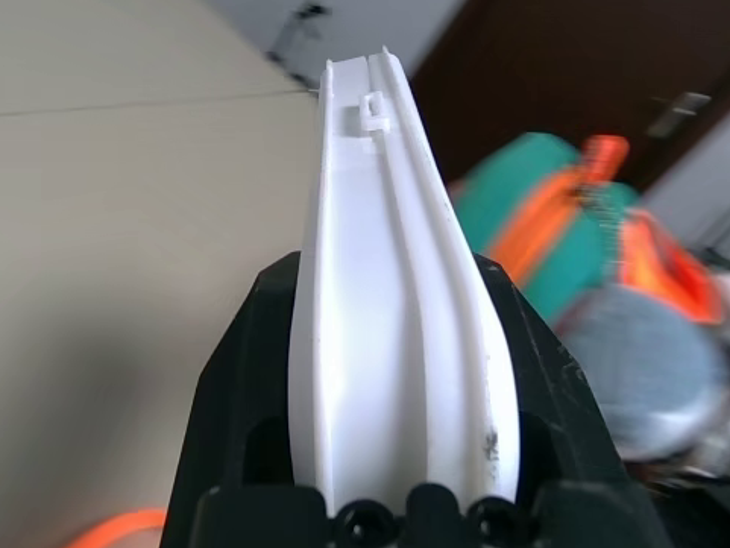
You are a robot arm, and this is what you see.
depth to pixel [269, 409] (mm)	79
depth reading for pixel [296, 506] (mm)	64
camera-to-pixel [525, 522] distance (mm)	65
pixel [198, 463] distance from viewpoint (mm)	73
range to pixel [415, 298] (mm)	88
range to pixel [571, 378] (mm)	84
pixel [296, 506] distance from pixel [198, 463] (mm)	16
